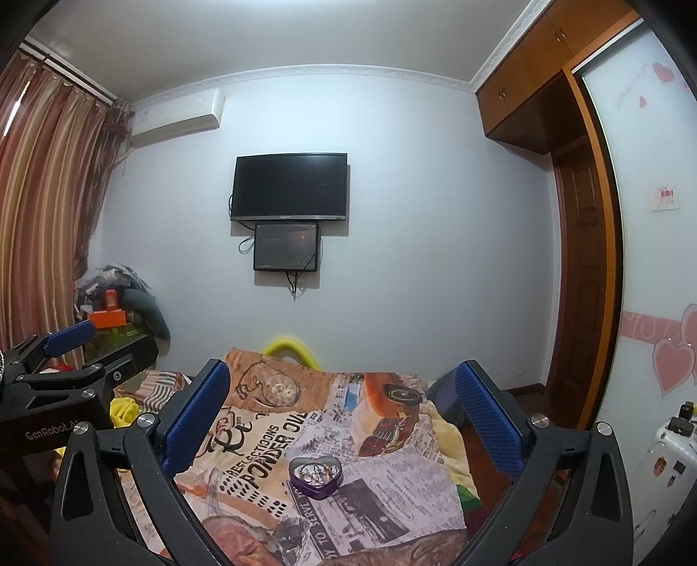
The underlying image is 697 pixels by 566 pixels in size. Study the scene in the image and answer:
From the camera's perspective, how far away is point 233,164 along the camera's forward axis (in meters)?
1.598

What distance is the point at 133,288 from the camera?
1437 mm

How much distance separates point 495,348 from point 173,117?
295.5cm

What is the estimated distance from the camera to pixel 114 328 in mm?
1205

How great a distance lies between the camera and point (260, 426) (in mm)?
559

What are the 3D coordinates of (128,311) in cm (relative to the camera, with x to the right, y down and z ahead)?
(-135.4, 15.0, 133.1)

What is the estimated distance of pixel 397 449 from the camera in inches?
20.97

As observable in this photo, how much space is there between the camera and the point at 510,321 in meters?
1.692

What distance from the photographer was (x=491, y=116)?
4.755ft

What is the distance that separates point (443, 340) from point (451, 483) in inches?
54.83

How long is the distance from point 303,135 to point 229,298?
119.4 cm

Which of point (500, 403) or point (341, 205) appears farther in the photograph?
point (341, 205)

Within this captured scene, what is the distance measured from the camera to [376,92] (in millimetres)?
1579

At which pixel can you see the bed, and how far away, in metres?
(392, 501), 0.350 metres

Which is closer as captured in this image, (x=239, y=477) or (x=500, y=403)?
(x=500, y=403)

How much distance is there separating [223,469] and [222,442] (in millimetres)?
101

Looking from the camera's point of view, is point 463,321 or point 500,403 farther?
point 463,321

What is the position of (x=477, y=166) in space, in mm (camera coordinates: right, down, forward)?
(992, -870, 1620)
